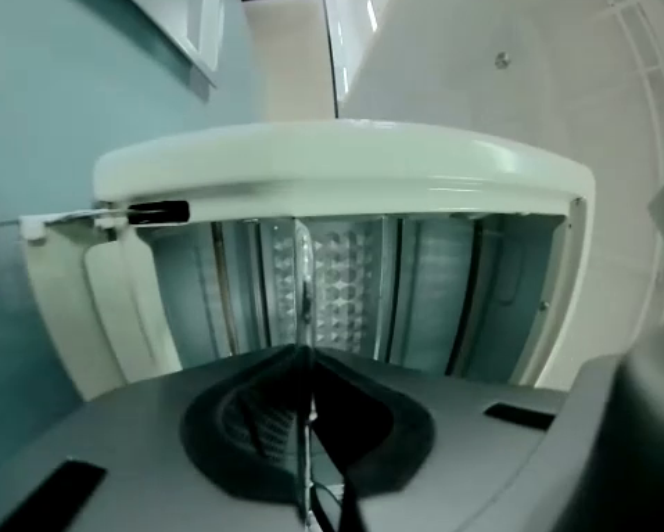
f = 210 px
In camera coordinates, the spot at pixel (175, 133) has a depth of 12.0 centimeters.
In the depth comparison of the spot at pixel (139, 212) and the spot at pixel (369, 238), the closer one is the spot at pixel (139, 212).
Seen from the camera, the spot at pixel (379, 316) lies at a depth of 37.0 centimeters.
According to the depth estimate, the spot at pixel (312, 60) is 51.1 centimeters from the camera.
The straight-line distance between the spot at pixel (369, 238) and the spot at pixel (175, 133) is 28.5 centimeters.
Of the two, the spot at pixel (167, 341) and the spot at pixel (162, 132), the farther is the spot at pixel (162, 132).
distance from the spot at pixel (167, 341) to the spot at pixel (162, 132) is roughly 14.5 centimeters
